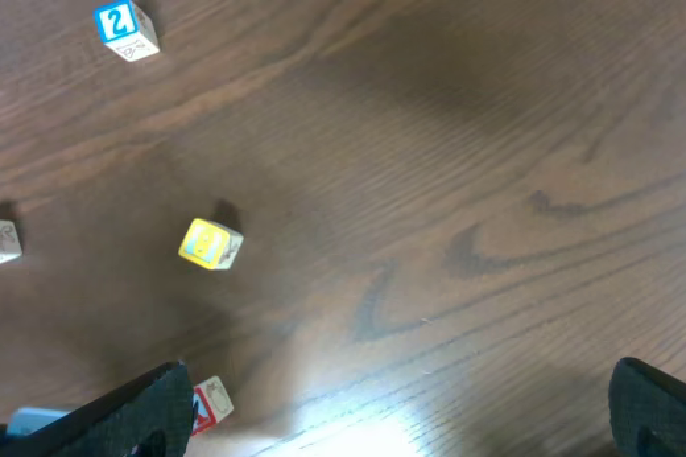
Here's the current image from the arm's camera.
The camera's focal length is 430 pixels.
> Moving forward 14 cm along where it's aimed, does the hand stay short of the block seen at (124,24)?
Yep.
> What direction, left or right, puts the gripper in line with the block seen at (124,24)?
Left.
> Per the end effector's camera, does it need to go up or down to point at the block seen at (124,24)?
Up.
